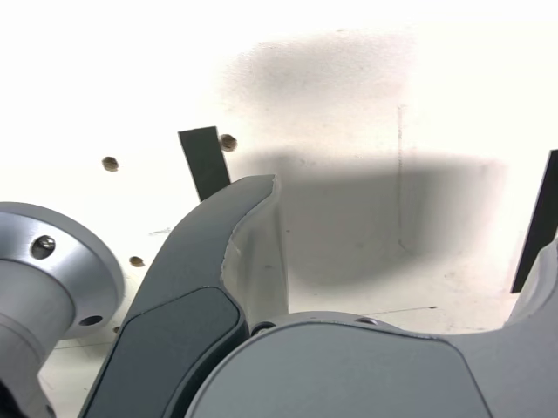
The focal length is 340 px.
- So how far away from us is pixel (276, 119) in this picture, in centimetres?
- Somewhere near 16.8 cm.
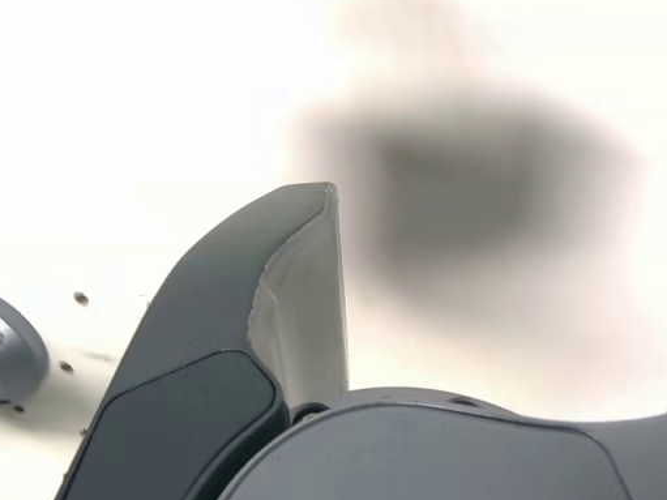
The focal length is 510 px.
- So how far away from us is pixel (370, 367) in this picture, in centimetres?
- Somewhere near 30.8 cm.
